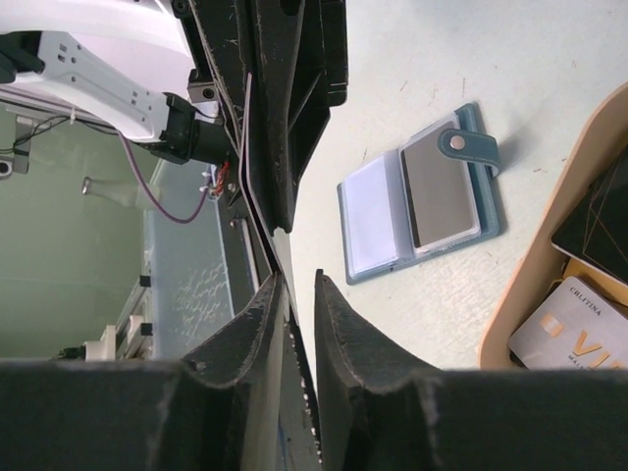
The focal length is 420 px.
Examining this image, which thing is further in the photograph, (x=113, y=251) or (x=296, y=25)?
(x=113, y=251)

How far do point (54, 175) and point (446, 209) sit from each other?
1.364 m

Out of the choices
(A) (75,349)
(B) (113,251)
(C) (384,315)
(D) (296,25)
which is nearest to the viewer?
(D) (296,25)

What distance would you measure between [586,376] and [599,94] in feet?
0.883

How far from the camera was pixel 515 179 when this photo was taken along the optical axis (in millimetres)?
279

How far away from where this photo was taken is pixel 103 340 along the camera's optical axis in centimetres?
112.9

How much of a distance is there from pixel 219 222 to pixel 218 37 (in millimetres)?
546

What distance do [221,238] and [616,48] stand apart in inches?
21.20

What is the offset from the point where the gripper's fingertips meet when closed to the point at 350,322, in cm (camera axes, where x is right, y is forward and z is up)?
(1.4, -4.9, -0.4)

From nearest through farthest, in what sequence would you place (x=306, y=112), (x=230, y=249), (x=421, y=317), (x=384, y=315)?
(x=306, y=112)
(x=421, y=317)
(x=384, y=315)
(x=230, y=249)

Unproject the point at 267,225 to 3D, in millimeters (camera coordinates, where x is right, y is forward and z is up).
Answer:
(-17, 152, 4)

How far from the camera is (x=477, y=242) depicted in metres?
0.293

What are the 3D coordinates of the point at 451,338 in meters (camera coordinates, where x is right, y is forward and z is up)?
(0.097, 0.301, -0.072)

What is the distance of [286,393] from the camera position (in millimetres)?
457

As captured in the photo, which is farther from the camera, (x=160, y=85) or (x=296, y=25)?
(x=160, y=85)

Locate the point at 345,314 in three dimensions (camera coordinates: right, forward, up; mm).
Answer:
(8, 106, -20)

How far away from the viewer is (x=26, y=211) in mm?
1370

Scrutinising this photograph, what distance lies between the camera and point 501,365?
0.239m

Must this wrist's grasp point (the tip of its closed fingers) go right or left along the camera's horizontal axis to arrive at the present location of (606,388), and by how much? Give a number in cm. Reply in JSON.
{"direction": "right", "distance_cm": 2.8}

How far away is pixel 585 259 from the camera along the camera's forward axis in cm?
20.6

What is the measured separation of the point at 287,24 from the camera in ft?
0.480

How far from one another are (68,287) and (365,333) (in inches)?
74.12

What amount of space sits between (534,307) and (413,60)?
0.784 feet

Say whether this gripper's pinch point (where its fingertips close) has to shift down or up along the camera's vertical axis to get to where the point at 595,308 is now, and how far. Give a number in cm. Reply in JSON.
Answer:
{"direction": "down", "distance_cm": 1.9}

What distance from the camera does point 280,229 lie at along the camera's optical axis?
15.7cm

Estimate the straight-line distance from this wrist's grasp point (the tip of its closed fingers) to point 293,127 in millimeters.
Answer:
71
